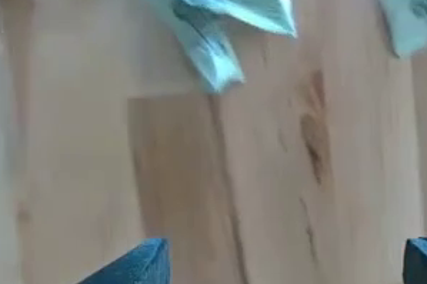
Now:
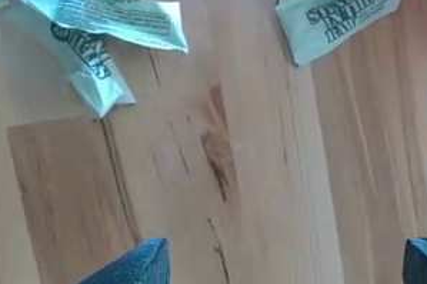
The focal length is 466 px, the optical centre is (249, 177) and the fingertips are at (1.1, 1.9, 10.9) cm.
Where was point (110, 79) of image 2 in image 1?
[225, 57]
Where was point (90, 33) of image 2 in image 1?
[211, 11]
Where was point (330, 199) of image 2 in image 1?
[419, 190]
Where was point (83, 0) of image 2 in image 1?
out of view
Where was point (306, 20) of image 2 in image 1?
[410, 12]
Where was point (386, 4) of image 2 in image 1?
out of view
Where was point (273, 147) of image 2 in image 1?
[368, 135]
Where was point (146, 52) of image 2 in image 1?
[258, 34]
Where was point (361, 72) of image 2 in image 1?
out of view
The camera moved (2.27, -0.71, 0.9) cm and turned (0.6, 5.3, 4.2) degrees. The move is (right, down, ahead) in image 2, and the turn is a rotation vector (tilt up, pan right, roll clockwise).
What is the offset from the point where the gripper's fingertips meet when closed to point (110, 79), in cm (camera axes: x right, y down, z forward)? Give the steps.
In image 1: (225, 57)
Lens distortion: small
Without the rotation = (225, 57) rotated by (-0.6, -5.3, -4.2) degrees = (173, 65)
Disparity in x = 173 − 110 = 63 px
Pixels from centre = 173 − 249 = -76 px
Depth = (focal length × move right − pixels from centre × move ahead) / disparity = (466 × 2.27 − (-76) × 0.9) / 63 = (1057.82 − (-68.4)) / 63 = 1126.22 / 63 = 17.9 cm
Right of the camera = (x − centre x) × depth / focal length = (110 − 249) × 17.9 / 466 = -5.3 cm
Down from the camera = (y − centre y) × depth / focal length = (79 − 177) × 17.9 / 466 = -3.8 cm
From the fingertips = (right, down, depth) − fingertips = (-5.3, -3.8, 17.9) − (1.1, 1.9, 10.9) = (-6.4, -5.7, 7.0) cm
Would the fingertips close on that exact spot? no
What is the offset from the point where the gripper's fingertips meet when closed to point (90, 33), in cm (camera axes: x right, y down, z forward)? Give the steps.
In image 1: (211, 11)
Lens distortion: small
Without the rotation = (211, 11) rotated by (-0.6, -5.3, -4.2) degrees = (155, 19)
Disparity in x = 155 − 90 = 65 px
Pixels from centre = 155 − 249 = -94 px
Depth = (focal length × move right − pixels from centre × move ahead) / disparity = (466 × 2.27 − (-94) × 0.9) / 65 = (1057.82 − (-84.6)) / 65 = 1142.42 / 65 = 17.6 cm
Right of the camera = (x − centre x) × depth / focal length = (90 − 249) × 17.6 / 466 = -6.0 cm
Down from the camera = (y − centre y) × depth / focal length = (33 − 177) × 17.6 / 466 = -5.4 cm
From the fingertips = (right, down, depth) − fingertips = (-6.0, -5.4, 17.6) − (1.1, 1.9, 10.9) = (-7.1, -7.3, 6.7) cm
Would the fingertips close on that exact spot? no
